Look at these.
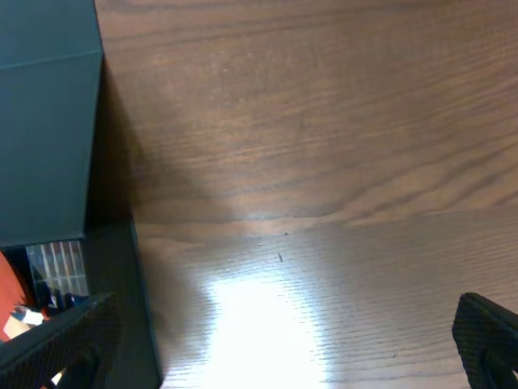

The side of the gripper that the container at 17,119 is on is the left.
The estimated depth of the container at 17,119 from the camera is 32 cm.
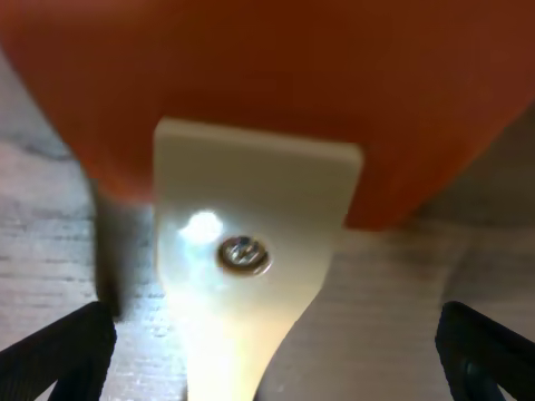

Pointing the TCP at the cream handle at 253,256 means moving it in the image up.
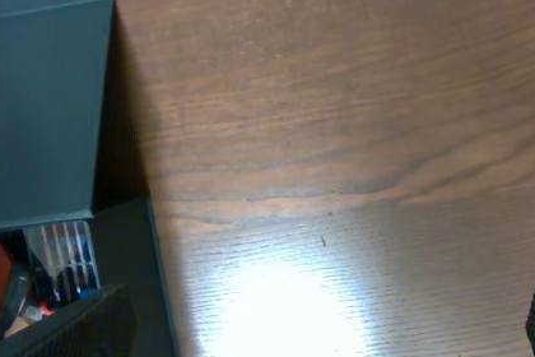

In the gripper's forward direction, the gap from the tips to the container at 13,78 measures 24 cm.
